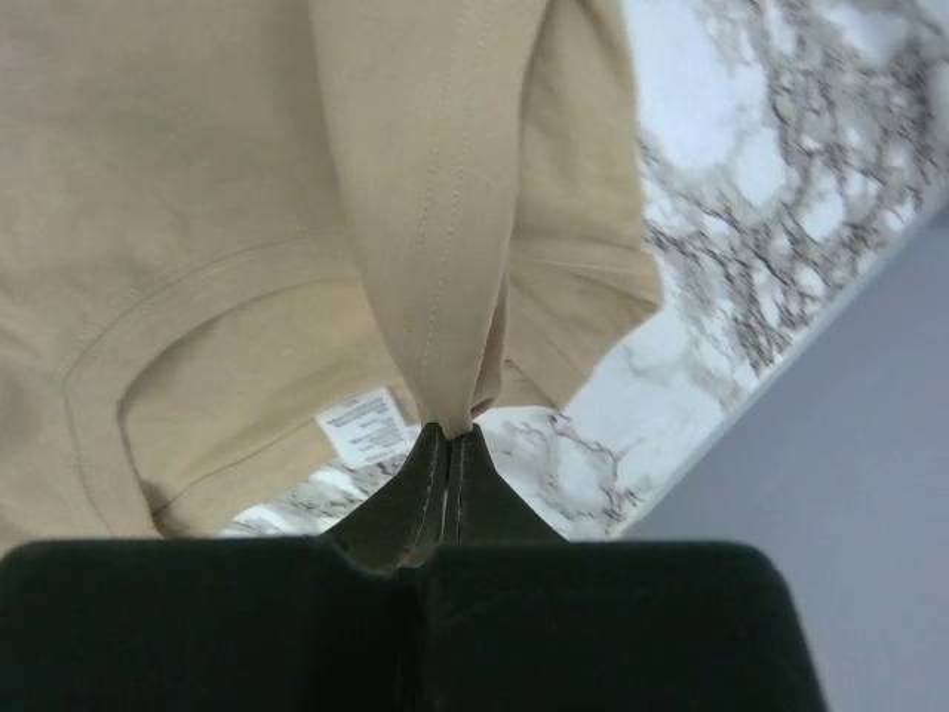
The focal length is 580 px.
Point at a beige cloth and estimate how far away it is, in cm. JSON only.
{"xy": [278, 208], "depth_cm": 20.2}
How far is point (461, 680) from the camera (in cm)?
2.9
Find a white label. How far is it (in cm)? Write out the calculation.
Pixel: (366, 429)
Edges: (335, 447), (400, 415)
Size in pixels = √((400 − 335)² + (447 − 415)²) = 72 px
Actual size ≈ 3.2 cm
Distance from the camera = focal length × actual size ÷ size in pixels = 580 × 3.2 ÷ 72 = 25.8 cm
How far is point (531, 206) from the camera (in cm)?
21.1
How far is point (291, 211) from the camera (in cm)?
20.4
